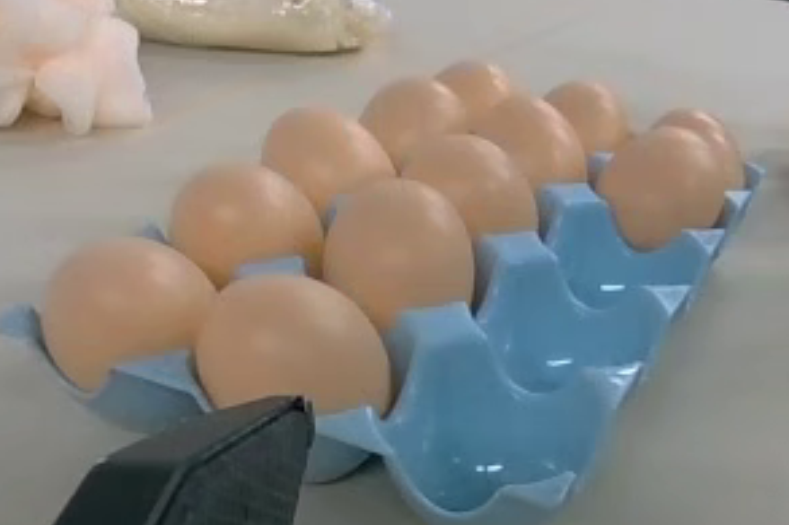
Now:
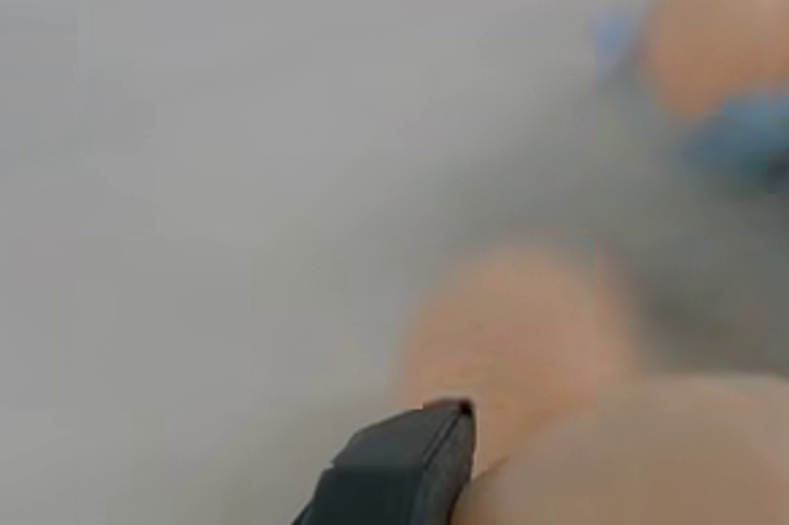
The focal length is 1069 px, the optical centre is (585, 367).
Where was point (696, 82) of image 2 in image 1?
[93, 352]
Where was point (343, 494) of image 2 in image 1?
on the gripper
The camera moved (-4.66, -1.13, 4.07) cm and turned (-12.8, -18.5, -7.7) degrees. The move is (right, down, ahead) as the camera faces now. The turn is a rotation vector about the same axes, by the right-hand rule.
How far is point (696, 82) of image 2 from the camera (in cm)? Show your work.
In image 1: (93, 352)
Lens distortion: small
Corrected for the turn = (93, 352) rotated by (12.8, 18.5, 7.7) degrees = (481, 78)
Disparity in x = 481 − 696 = -215 px
Pixels from centre = 481 − 585 = -104 px
Depth = (focal length × move right − pixels from centre × move ahead) / disparity = (1069 × (-4.66) − (-104) × 4.07) / (-215) = (-4981.54 − (-423.28)) / (-215) = -4558.26 / (-215) = 21.2 cm
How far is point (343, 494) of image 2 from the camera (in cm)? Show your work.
In image 1: it moves with the camera, so can't triangulate
Depth by eye ≈ 7.7 cm
